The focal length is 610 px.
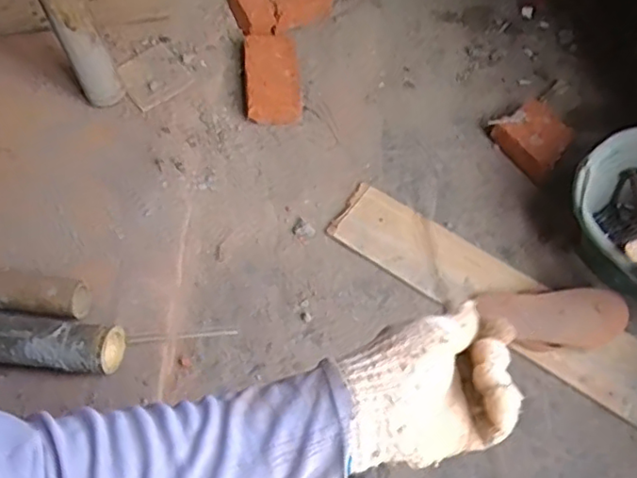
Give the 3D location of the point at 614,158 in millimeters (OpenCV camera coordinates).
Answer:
(457, -124, 933)

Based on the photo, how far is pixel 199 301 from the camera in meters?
1.02

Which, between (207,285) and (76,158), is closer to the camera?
(207,285)

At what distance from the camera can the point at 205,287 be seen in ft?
3.40

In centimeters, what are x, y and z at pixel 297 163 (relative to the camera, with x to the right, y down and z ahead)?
(-4.0, -14.2, 113.6)

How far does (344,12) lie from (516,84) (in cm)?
41.3

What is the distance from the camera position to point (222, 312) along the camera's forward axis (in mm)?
1015

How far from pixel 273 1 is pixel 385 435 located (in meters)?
1.15

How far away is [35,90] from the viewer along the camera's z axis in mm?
1260

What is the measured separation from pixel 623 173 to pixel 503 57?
0.40 metres

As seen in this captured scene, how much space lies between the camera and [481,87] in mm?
1209

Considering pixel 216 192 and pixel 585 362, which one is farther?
pixel 216 192

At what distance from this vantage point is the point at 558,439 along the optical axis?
2.841ft

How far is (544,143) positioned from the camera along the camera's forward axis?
108.2 cm

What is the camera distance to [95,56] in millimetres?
1061

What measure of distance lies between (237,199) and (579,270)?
596 mm

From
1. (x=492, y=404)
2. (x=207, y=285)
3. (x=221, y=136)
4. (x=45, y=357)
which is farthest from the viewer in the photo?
(x=221, y=136)

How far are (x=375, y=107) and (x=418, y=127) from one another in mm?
97

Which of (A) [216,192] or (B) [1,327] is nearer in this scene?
(B) [1,327]

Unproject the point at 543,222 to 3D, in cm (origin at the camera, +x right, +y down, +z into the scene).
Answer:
(39.0, -3.0, 105.3)

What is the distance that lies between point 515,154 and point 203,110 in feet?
1.95

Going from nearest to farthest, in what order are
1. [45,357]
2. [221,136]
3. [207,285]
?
[45,357] → [207,285] → [221,136]

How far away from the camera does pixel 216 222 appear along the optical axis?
1074mm
